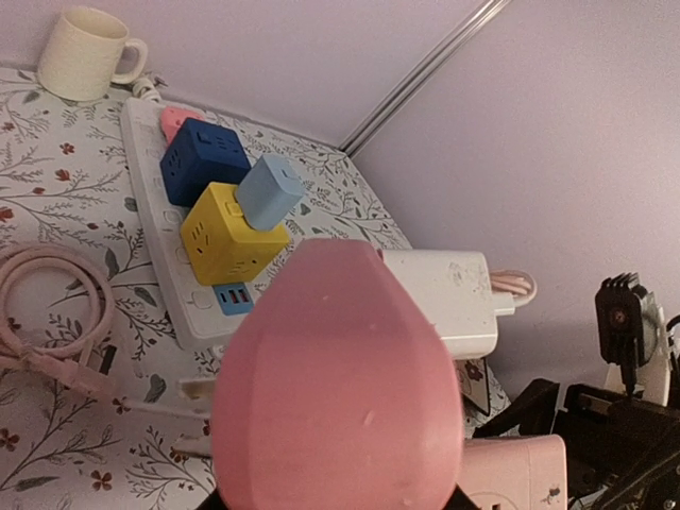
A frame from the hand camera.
Question: What's the distance from my viewpoint to the spot at x=596, y=265? Roughly is fine.
Answer: Approximately 553mm.

Question: Is the spot at x=537, y=489 less than 160mm away from where the picture was taken? Yes or no?
Answer: Yes.

Question: Give an estimate of the distance between the spot at x=119, y=126 and the spot at x=426, y=55. Roughly is fine.
Answer: Approximately 652mm.

Question: Length of the straight line joining the spot at x=175, y=390 and the spot at x=313, y=67? Roughly is fine.
Answer: Approximately 574mm.

Question: How far is the spot at x=175, y=390 from me, looking through this camera? Roughly is fine.
Answer: Approximately 231mm.

Question: Depth reading at the spot at x=158, y=434? Roughly is fine.
Answer: Approximately 202mm.

Question: distance from camera to the spot at x=426, y=55? Roughly is fine.
Answer: Approximately 718mm.

